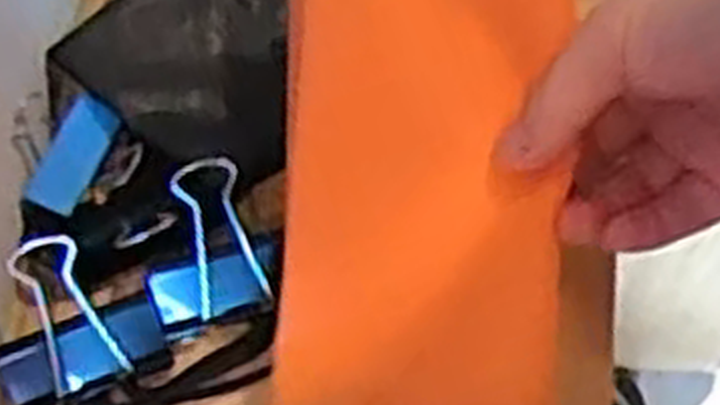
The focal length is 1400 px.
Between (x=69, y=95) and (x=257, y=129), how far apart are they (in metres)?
0.068

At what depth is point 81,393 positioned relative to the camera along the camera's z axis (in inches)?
17.99

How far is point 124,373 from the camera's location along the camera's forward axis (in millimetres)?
459

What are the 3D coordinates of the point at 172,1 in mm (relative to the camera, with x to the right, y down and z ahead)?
(-66, -71, 496)

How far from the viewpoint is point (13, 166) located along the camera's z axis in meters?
0.463

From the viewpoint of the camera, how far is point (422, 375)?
1.395ft

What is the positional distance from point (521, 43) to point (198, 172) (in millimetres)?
109

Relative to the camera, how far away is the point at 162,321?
464 millimetres

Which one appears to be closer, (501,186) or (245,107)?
(501,186)

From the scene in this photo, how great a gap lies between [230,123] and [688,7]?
0.170m

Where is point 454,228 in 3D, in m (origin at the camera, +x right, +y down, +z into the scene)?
(0.029, 0.008, 0.426)

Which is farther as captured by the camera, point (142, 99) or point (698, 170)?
point (142, 99)

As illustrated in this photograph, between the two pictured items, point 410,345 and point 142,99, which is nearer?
point 410,345

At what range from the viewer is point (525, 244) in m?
0.426

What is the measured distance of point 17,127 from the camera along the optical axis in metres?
0.465

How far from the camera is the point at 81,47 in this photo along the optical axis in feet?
1.586

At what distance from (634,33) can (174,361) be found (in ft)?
0.611

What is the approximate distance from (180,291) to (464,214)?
0.100 m

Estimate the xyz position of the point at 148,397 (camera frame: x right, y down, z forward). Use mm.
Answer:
(-68, 63, 460)

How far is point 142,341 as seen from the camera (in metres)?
0.462
